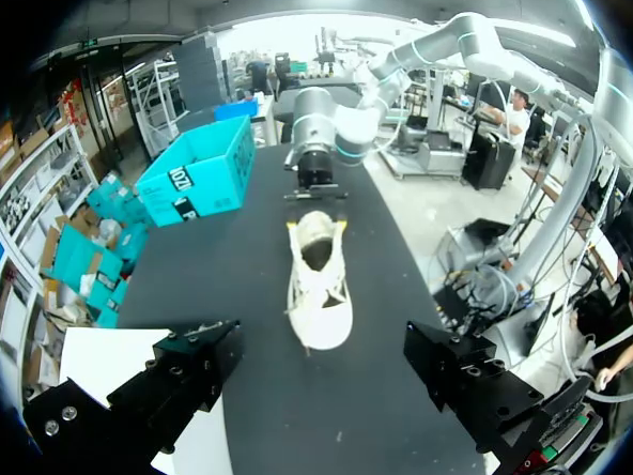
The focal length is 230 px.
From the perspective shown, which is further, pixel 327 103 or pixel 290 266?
pixel 327 103

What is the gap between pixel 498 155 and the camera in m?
1.554

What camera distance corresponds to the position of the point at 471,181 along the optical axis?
1.858m

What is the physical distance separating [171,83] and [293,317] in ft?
13.300

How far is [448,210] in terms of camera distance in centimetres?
165.0

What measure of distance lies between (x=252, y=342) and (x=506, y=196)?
9.014 ft

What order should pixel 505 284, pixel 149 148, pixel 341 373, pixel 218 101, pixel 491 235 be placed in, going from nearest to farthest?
pixel 341 373
pixel 505 284
pixel 491 235
pixel 218 101
pixel 149 148

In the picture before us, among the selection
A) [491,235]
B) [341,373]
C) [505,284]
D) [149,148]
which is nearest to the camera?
[341,373]

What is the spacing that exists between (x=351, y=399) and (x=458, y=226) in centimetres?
167.8

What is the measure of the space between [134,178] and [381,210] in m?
3.607

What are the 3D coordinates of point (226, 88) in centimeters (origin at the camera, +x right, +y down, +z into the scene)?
(-71.0, -117.1, 138.4)

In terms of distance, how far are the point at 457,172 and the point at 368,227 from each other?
204.9cm

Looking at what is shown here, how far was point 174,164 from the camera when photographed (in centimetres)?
68.6

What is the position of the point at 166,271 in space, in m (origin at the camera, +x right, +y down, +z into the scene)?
(-0.346, 0.073, 0.433)

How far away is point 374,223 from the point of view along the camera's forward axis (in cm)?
50.9

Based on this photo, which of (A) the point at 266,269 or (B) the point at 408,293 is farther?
(A) the point at 266,269

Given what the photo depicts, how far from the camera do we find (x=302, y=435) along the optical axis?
220 millimetres

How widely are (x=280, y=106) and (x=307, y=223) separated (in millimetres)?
1452

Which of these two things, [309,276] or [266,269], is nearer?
[309,276]

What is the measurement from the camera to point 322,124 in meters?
0.477

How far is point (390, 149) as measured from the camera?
89.30 inches

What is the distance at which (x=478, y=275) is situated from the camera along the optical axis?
2.900ft

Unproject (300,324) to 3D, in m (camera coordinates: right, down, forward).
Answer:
(-0.023, 0.124, 0.306)
